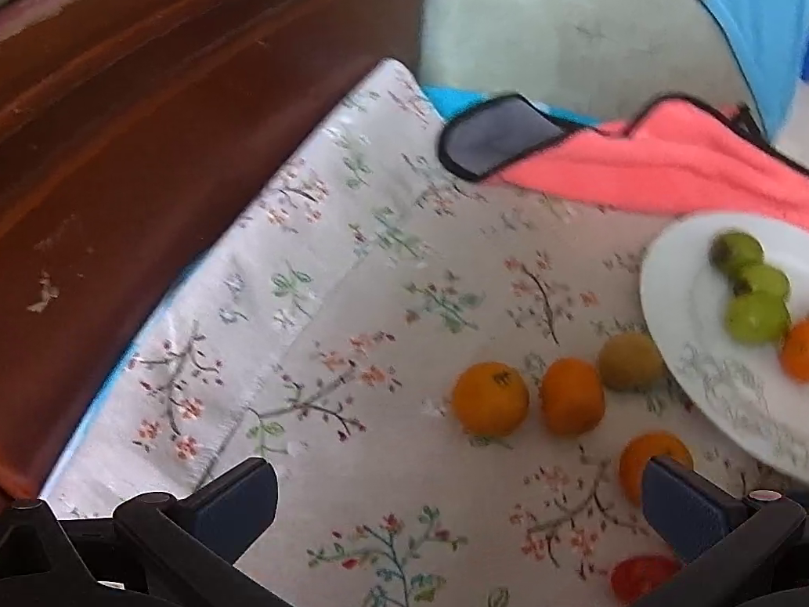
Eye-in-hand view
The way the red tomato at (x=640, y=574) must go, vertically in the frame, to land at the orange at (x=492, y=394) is up.
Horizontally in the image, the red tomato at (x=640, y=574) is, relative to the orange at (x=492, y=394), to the right.
